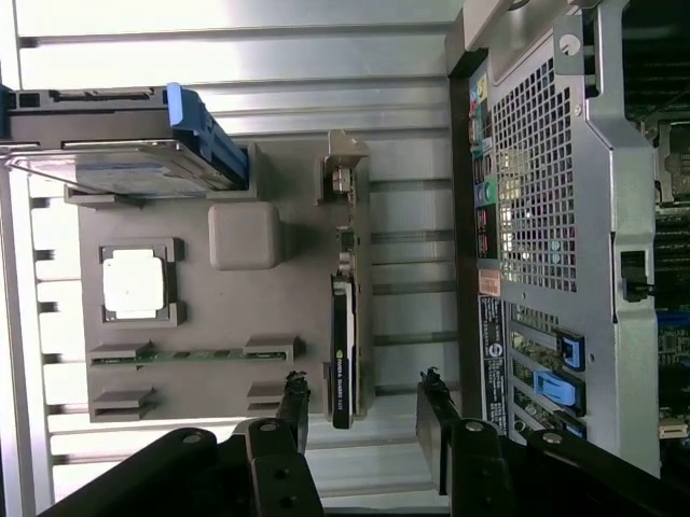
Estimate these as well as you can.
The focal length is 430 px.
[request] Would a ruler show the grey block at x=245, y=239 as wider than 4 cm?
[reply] No.
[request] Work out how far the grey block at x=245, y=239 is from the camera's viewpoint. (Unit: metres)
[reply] 0.180 m.
